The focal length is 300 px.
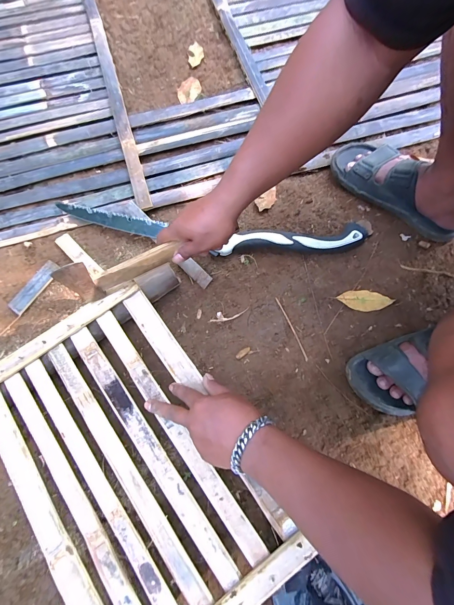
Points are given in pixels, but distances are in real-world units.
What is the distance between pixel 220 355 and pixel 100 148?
520mm

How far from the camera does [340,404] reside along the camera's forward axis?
510mm

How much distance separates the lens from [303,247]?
0.570 m

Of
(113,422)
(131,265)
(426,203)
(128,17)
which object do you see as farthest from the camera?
(128,17)

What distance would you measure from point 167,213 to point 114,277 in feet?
0.736

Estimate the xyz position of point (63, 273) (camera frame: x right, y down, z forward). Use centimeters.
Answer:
(-22.8, -4.0, 41.7)

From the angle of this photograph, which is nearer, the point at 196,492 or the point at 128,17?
the point at 196,492

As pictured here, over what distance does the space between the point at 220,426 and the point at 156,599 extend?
0.762ft

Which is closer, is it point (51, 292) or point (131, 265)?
point (131, 265)

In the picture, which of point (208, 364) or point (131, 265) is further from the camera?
point (208, 364)

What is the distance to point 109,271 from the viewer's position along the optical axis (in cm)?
45.0

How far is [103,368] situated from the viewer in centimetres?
46.2

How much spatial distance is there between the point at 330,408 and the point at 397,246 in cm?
34.6

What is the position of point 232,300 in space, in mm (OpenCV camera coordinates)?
(10, -4, 562)

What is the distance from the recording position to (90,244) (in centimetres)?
59.2

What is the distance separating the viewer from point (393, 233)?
604 millimetres

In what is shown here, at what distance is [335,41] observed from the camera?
0.280 meters

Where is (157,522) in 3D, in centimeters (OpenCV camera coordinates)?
(-9.1, 29.0, 39.3)

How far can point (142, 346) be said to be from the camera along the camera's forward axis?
1.779ft

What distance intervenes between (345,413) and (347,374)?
0.066 meters

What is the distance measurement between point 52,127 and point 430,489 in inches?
39.91

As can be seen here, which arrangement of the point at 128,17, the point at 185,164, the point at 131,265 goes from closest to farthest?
the point at 131,265
the point at 185,164
the point at 128,17

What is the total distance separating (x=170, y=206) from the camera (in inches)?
24.40
